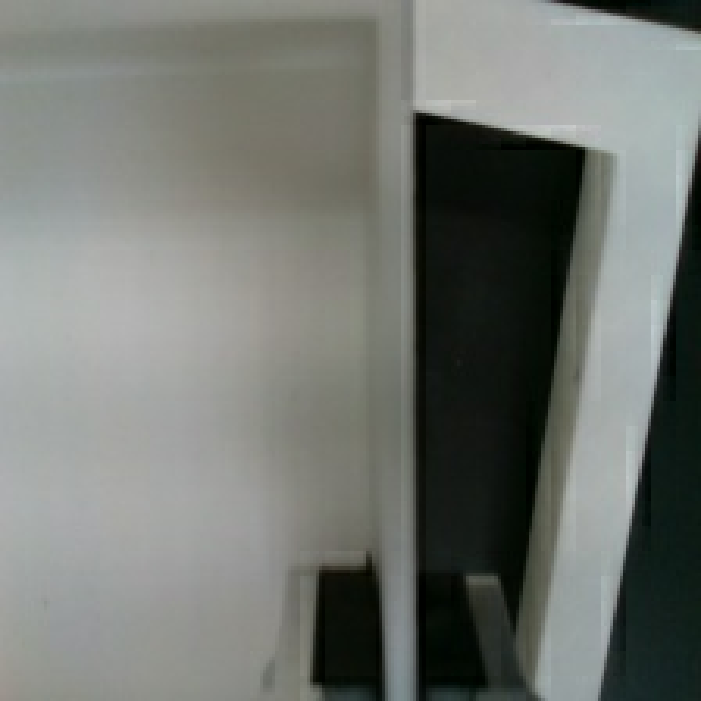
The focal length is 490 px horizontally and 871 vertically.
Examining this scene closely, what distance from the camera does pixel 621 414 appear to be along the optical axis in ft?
0.479

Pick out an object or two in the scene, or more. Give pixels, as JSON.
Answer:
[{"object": "housing", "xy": [395, 314]}]

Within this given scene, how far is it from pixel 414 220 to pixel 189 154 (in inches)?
3.16

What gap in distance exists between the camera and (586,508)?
0.152 m

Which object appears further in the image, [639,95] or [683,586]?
[683,586]

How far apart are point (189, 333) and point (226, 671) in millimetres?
56

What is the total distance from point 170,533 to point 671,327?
16.5 centimetres

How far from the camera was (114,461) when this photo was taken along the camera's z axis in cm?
13.7

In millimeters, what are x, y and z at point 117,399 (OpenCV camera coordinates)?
(-65, 8, 135)

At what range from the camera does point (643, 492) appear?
0.177m

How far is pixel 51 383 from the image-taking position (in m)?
0.135

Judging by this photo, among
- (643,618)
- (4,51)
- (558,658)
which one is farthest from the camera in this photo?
(643,618)

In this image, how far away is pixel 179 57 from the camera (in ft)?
0.416

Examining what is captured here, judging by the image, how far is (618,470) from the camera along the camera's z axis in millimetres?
149

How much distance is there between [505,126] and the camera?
140 millimetres

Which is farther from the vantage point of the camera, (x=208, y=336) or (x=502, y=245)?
(x=502, y=245)

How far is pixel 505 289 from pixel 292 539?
9.0 cm

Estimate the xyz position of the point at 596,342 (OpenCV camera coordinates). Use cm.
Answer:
(7.0, 0.0, 14.5)
